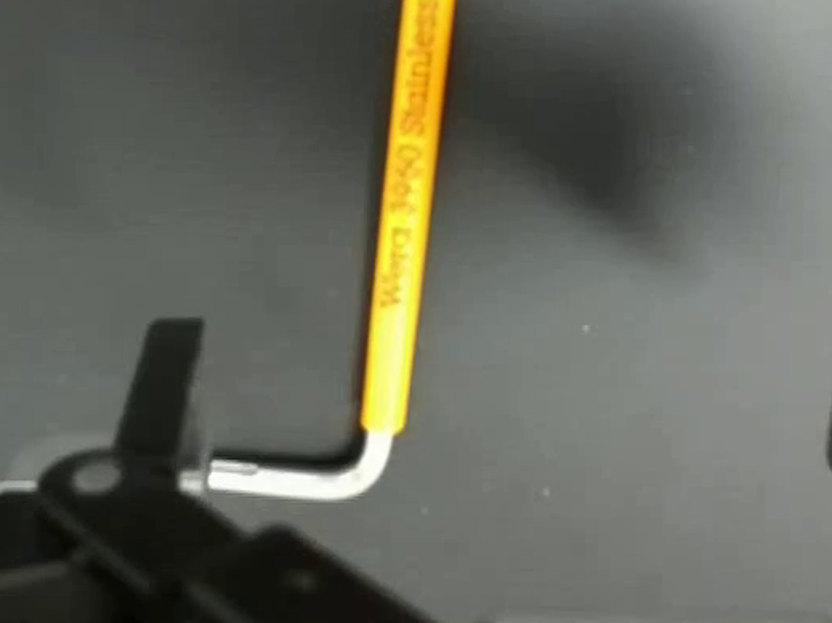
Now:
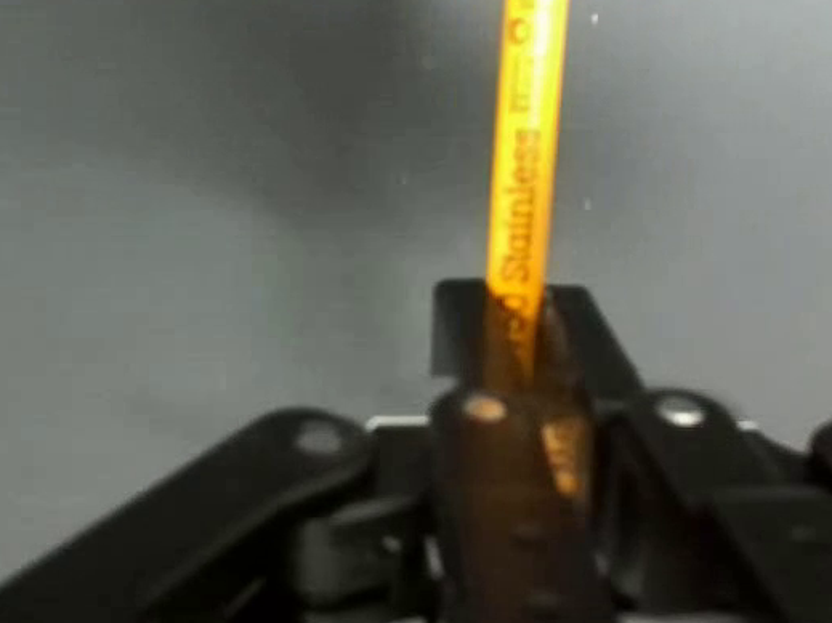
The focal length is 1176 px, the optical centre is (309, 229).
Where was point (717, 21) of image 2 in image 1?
[707, 356]
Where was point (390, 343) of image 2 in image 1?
hidden
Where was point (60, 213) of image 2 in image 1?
[36, 416]
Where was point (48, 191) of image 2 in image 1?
[30, 394]
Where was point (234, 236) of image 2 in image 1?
hidden
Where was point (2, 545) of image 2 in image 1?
out of view
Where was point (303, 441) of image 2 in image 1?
on the gripper
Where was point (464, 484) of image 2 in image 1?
on the gripper
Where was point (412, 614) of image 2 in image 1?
on the gripper
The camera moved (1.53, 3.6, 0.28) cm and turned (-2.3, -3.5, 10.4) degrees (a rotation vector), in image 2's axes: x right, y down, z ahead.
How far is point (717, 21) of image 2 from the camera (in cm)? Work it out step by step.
Match in image 1: (707, 356)
Lens distortion: small
Without the rotation = (707, 356) rotated by (2.3, 3.5, -10.4) degrees = (800, 229)
Shift in y = 229 − 21 = 208 px
Pixels from centre = 229 − 229 = 0 px
Depth = (focal length × move down − pixels from centre × move ahead) / shift = (1176 × 3.6 − 0 × 0.28) / 208 = (4233.6 − 0) / 208 = 4233.6 / 208 = 20.4 cm
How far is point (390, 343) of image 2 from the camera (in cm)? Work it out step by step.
Match in image 1: hidden, so can't triangulate
Depth by eye ≈ 23.1 cm
